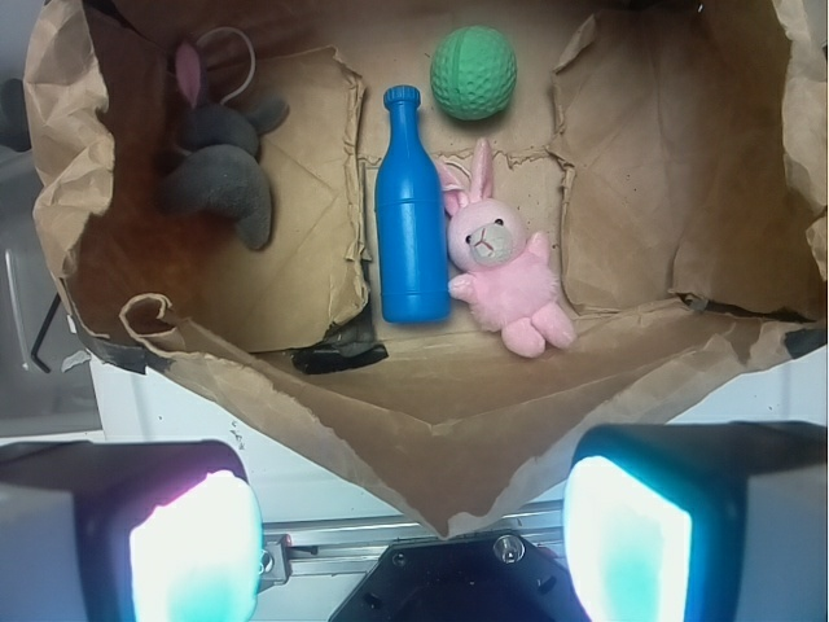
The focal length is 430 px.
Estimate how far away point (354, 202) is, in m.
0.228
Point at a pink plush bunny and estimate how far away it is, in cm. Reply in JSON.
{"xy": [508, 285], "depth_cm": 20.2}
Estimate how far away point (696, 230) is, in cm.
20.4
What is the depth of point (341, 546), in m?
0.251
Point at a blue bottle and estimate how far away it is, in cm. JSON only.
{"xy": [407, 197], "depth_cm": 20.2}
